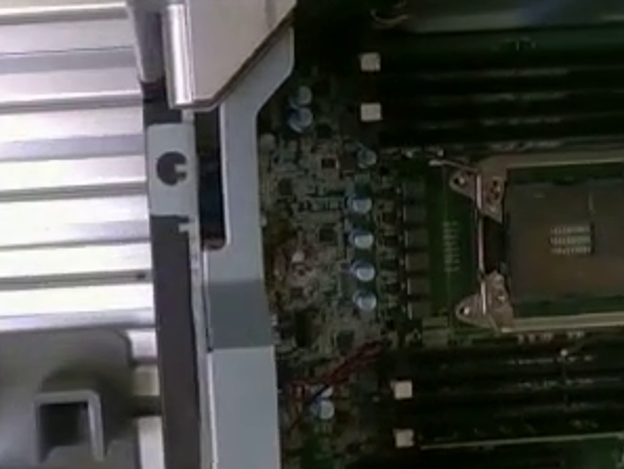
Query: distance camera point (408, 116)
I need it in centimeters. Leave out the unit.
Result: 36.4
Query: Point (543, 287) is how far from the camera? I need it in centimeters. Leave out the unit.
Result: 37.6
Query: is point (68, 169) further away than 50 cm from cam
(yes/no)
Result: No
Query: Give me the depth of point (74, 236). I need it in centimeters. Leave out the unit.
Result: 36.4
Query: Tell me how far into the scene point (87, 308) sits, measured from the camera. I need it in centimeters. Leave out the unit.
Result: 36.4
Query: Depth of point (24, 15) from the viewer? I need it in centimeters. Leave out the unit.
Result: 36.1
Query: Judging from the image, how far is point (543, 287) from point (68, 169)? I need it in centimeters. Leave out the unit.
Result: 21.4
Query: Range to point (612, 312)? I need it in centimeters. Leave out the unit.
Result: 38.2
